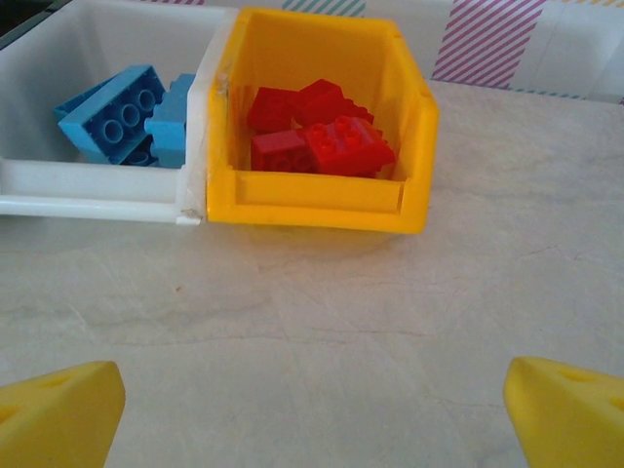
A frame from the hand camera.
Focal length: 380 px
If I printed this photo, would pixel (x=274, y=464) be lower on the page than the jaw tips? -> Yes.
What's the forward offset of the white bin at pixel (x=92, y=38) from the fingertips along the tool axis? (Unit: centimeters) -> About 25.0 cm.
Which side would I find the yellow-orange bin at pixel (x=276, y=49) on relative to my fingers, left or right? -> Left.
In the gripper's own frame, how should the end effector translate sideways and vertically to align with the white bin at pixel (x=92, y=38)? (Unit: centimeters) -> Left: 16.3 cm, up: 7.9 cm.
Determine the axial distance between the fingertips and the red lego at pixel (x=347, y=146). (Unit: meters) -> About 0.156 m.
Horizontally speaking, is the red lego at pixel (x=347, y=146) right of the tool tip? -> Yes.
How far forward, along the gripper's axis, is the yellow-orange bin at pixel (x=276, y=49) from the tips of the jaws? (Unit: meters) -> About 0.259 m.
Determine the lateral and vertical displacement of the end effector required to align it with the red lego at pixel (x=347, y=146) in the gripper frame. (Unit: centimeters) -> Right: 2.1 cm, up: 2.0 cm.
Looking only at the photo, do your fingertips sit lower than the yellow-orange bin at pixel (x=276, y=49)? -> Yes.
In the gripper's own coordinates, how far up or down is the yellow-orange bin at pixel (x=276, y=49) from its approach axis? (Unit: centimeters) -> Up: 7.1 cm.
